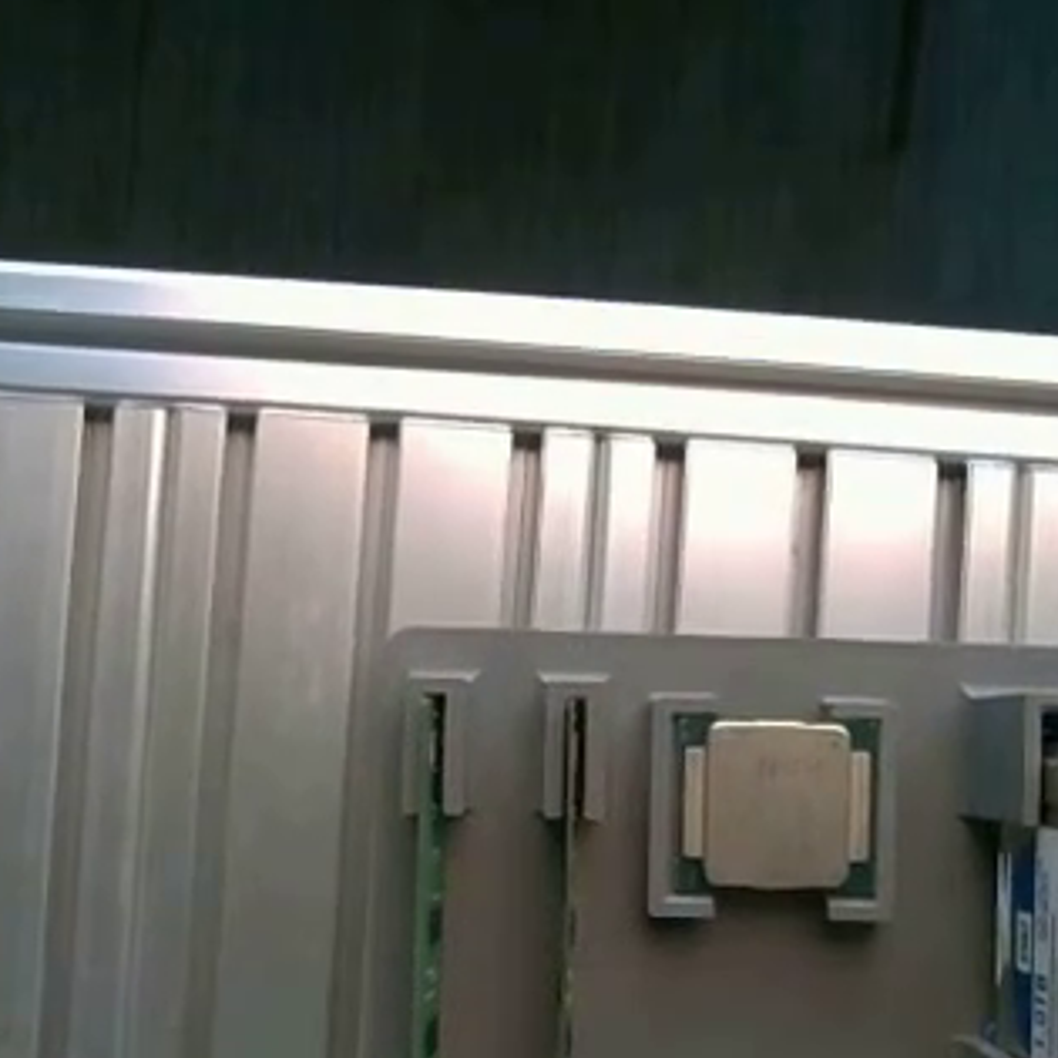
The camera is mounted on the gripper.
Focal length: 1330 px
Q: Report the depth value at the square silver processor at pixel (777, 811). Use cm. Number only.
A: 34.7
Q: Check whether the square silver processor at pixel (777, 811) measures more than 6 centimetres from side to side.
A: nope
